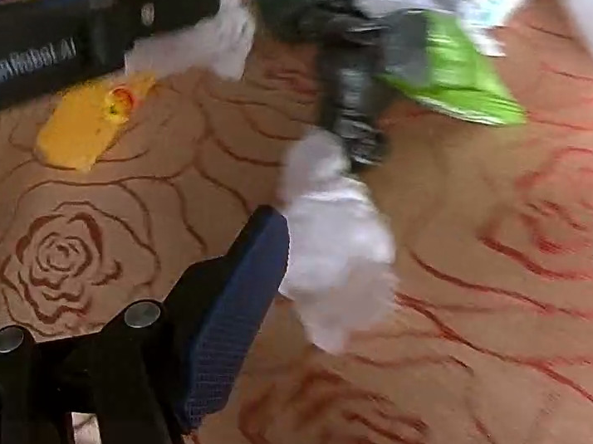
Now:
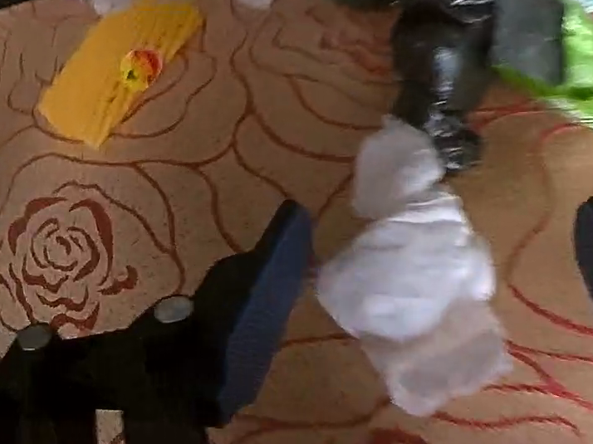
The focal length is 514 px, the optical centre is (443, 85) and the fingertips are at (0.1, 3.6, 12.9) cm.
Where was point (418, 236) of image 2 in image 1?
[324, 210]
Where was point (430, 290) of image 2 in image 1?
[334, 251]
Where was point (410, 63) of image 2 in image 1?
[323, 81]
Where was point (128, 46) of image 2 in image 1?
[109, 87]
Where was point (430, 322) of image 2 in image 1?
[336, 277]
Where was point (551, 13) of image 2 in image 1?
[421, 30]
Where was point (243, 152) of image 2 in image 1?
[204, 165]
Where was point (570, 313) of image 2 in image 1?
[460, 273]
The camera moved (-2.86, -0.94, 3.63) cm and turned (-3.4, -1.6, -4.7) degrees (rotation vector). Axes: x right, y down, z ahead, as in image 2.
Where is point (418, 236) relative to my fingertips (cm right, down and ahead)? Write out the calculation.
Match in image 1: (324, 210)
Lens distortion: small
With the camera's turn undone = (324, 210) rotated by (3.4, 1.6, 4.7) degrees = (332, 168)
Shift in x = 332 - 418 = -86 px
Pixels from centre = 332 - 443 = -111 px
Depth = (focal length * move right - pixels from centre * move ahead) / shift = (514 * (-2.86) - (-111) * 3.63) / (-86) = (-1470.04 - (-402.93)) / (-86) = -1067.11 / (-86) = 12.4 cm
Right of the camera ~ -0.6 cm
Down from the camera ~ 3.8 cm
From the fingertips = (right, down, depth) - fingertips = (-0.6, 3.8, 12.4) - (0.1, 3.6, 12.9) = (-0.7, 0.2, -0.5) cm
Would closing now pinch that exact spot? yes
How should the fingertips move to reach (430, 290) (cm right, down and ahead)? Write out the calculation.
Match in image 1: (334, 251)
Lens distortion: too large to triangulate
Depth ~ 11.2 cm
Right of the camera ~ -0.3 cm
Down from the camera ~ 4.8 cm
From the fingertips = (right, down, depth) - fingertips = (-0.3, 4.8, 11.2) - (0.1, 3.6, 12.9) = (-0.4, 1.2, -1.7) cm
Would closing now pinch that exact spot? yes
